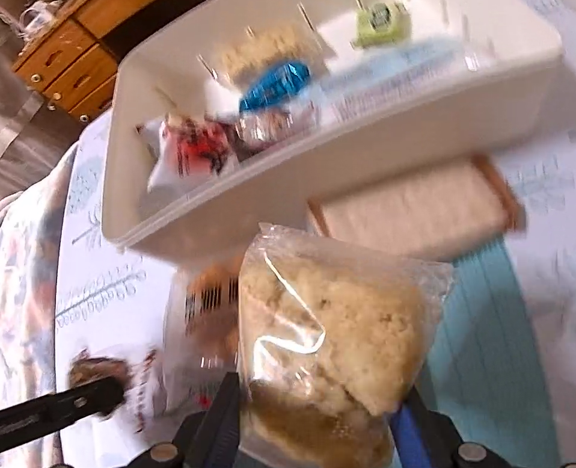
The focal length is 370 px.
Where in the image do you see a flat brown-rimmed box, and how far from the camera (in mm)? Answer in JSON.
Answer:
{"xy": [412, 209], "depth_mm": 211}

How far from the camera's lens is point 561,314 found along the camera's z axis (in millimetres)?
170

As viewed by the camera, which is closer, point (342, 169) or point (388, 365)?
point (388, 365)

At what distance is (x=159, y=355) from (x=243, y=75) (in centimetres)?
25.4

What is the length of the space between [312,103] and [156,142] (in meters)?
0.135

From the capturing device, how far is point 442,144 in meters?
0.208

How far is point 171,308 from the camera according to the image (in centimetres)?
22.7

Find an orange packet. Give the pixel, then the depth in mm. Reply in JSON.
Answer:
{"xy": [210, 293], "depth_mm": 217}

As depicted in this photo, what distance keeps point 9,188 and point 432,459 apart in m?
1.818

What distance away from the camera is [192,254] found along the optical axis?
244 millimetres

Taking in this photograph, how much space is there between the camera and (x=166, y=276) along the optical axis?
0.300 m

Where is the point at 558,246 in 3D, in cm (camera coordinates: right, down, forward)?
(16.8, 0.2, 18.6)

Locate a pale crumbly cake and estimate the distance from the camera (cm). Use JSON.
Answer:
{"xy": [340, 329], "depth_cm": 9.5}

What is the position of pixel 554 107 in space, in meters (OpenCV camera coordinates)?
(0.200, -0.106, 0.219)

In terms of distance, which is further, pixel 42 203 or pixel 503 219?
pixel 42 203

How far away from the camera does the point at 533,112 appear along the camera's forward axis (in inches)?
7.61

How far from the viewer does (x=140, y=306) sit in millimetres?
300

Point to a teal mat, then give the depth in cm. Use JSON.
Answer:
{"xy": [484, 353], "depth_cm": 18.2}

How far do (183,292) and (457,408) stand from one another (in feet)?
0.595

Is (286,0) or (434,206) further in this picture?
(286,0)

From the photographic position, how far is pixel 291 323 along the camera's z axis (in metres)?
0.102

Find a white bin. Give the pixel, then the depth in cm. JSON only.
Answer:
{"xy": [315, 172], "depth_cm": 20.6}
